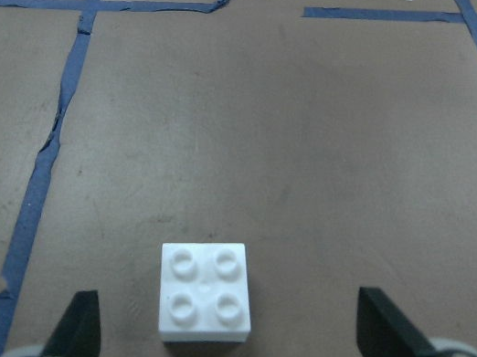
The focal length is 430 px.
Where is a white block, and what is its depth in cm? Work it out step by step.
Pixel: (204, 277)
Endpoints: (204, 340), (205, 243)
Size in pixels = sqrt((205 - 204)**2 + (340 - 243)**2) = 97 px
Actual size ~ 3.3 cm
Distance = focal length * actual size / size in pixels = 430 * 3.3 / 97 = 14.6 cm
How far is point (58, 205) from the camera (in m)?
0.19
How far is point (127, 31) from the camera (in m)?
0.26
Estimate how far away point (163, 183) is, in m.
0.20
